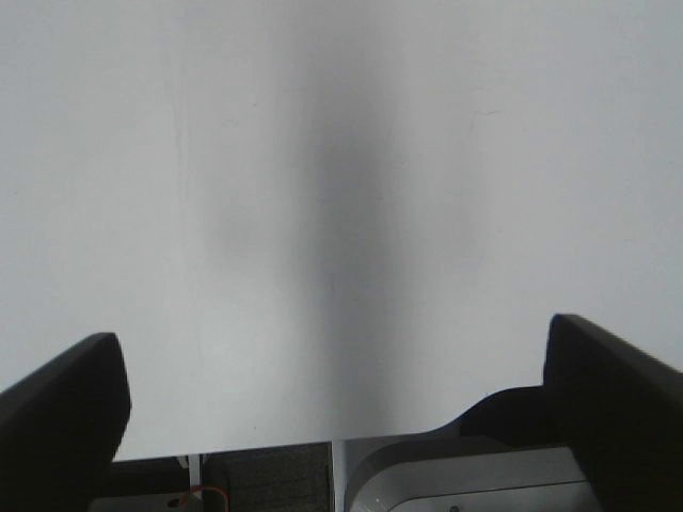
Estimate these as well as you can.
dist the point at [374, 319] to the point at [607, 143] (m): 0.185
Distance (the point at [128, 101], the point at [28, 278]) (m): 0.121
distance from the point at [466, 458] to the point at [576, 156] (m): 0.199
the point at [28, 278] depth (m): 0.316
depth to the point at [128, 101] (m): 0.311
the point at [576, 156] camera range (m): 0.335
